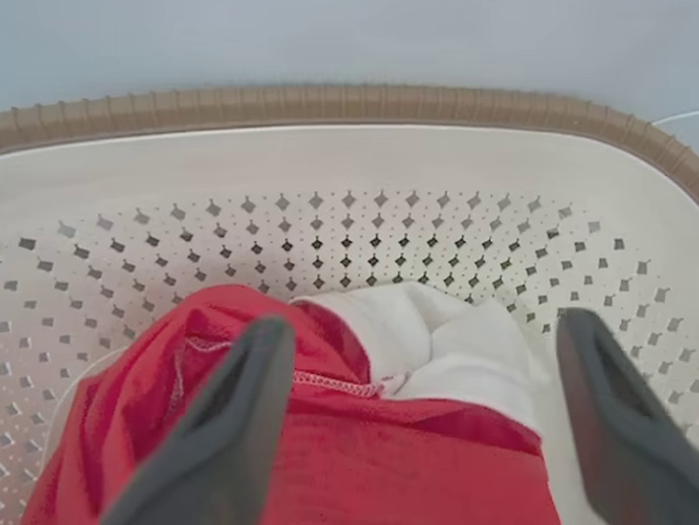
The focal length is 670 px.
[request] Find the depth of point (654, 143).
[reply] Approximately 22.4 cm.
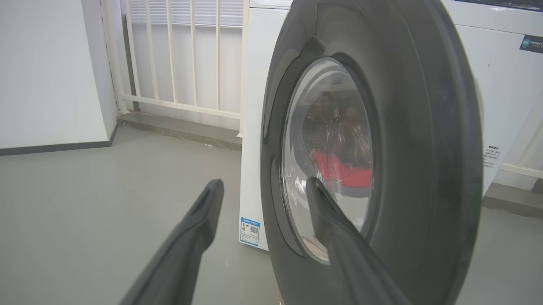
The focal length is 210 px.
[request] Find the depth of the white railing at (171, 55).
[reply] Approximately 148.9 cm.
